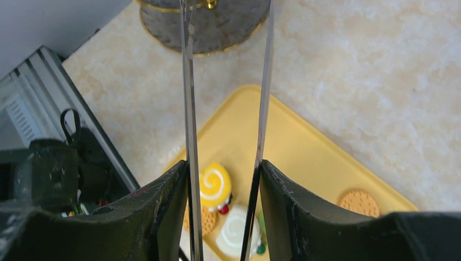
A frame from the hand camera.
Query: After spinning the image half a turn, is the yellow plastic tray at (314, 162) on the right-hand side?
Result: No.
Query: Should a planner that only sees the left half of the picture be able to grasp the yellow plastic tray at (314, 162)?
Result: No.
